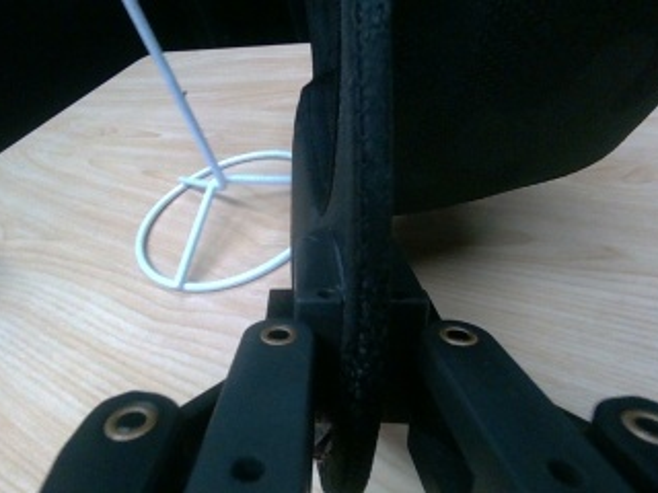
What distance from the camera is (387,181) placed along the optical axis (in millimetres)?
65

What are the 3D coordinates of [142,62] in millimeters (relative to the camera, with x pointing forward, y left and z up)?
(618, 266, 263)

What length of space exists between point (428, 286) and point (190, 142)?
275mm

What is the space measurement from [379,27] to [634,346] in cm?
17.7

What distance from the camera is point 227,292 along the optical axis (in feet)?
0.822

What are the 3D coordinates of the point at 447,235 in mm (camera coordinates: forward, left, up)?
(244, -63, 6)

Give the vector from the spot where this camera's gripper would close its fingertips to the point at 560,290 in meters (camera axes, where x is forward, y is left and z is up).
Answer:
(0.093, -0.101, -0.013)

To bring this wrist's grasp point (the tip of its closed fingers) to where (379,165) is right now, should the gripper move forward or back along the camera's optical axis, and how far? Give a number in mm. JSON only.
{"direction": "back", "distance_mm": 49}

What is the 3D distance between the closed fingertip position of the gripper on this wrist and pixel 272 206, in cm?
19.3

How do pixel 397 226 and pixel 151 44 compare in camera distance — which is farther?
pixel 397 226

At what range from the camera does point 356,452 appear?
0.075 meters

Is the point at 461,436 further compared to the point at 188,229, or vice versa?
the point at 188,229

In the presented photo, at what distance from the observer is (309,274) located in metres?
0.089

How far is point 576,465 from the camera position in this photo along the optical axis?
51mm

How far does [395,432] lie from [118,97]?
53.1 cm

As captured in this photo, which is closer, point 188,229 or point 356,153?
point 356,153

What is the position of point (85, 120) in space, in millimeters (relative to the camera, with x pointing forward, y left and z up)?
(511, 290, 151)

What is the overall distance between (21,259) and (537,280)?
0.353 meters

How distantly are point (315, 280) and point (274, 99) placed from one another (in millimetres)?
366

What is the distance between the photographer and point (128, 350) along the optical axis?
0.776 feet

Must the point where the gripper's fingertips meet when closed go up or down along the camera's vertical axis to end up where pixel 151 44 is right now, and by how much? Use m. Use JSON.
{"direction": "up", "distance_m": 0.106}

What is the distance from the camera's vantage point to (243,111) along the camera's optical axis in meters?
0.417

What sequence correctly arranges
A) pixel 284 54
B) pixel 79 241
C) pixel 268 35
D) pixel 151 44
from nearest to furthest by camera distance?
pixel 151 44 < pixel 79 241 < pixel 284 54 < pixel 268 35

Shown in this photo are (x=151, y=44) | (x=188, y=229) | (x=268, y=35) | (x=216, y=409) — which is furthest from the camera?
(x=268, y=35)

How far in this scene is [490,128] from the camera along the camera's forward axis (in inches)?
4.22

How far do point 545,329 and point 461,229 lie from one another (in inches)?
2.78

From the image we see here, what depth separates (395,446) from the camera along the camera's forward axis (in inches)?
6.77
